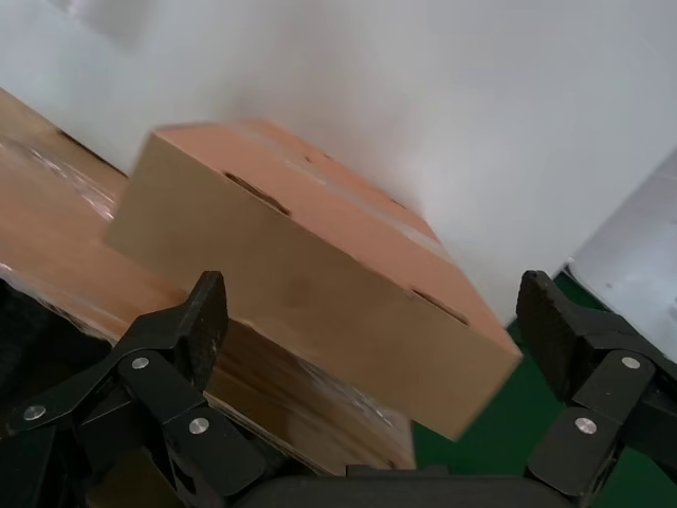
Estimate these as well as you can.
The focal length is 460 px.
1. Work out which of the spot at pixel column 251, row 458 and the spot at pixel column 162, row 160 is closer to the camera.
spot at pixel column 251, row 458
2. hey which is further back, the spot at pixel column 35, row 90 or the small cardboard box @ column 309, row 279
spot at pixel column 35, row 90
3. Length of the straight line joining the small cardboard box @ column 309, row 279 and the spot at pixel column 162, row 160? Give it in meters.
0.068
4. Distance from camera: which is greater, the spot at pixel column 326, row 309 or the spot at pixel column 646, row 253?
spot at pixel column 646, row 253
